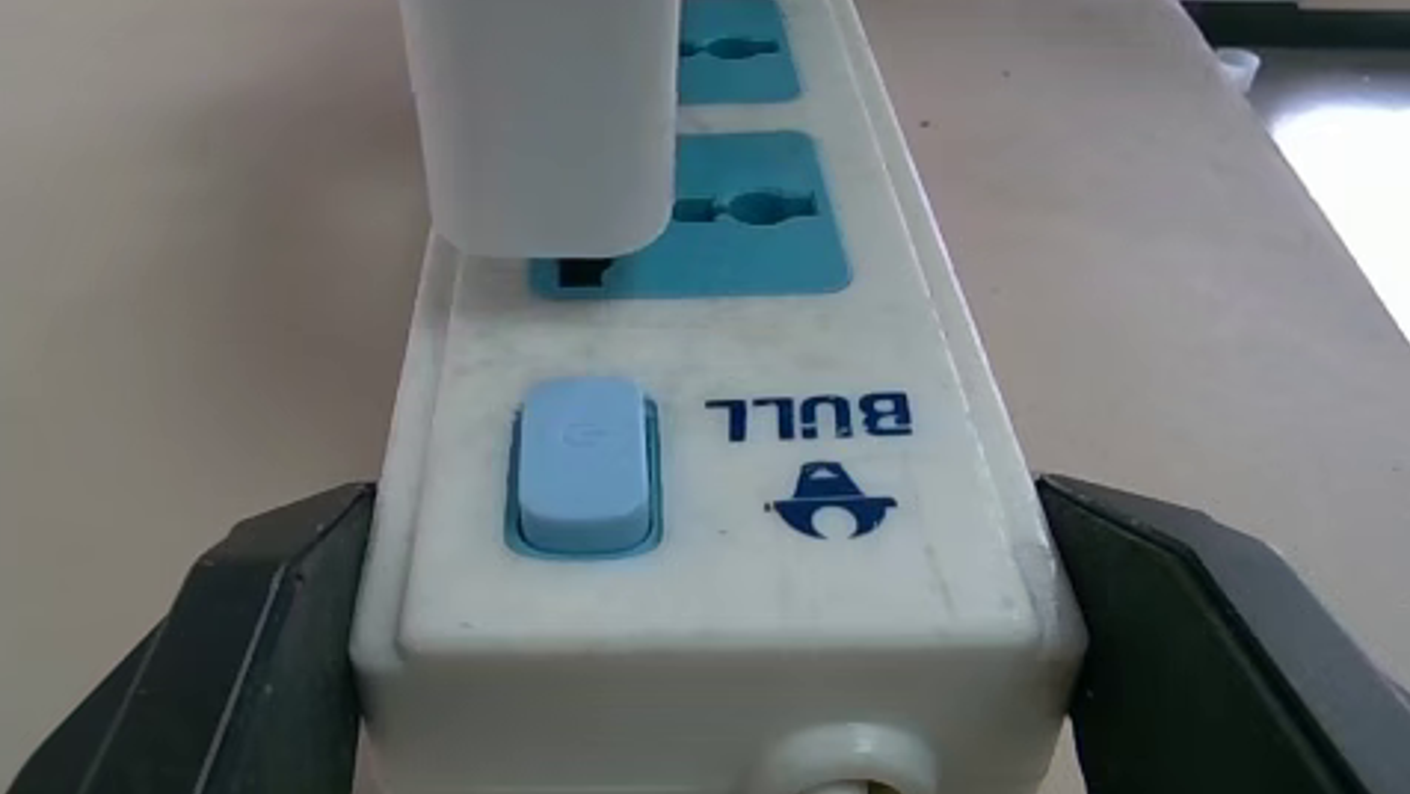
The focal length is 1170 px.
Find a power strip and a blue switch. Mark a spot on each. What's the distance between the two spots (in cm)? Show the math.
Power strip: at (715, 555), depth ≈ 9.5 cm
Blue switch: at (582, 436), depth ≈ 10.1 cm
Offset across the image ≈ 1.4 cm
Depth offset = 10.1 - 9.5 = 0.6 cm
Total distance = √(offset across the image² + depth offset²) = √(1.4² + 0.6²) = 1.5 cm
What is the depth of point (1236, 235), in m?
0.188
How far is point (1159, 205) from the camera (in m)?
0.194
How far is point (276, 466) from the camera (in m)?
0.147
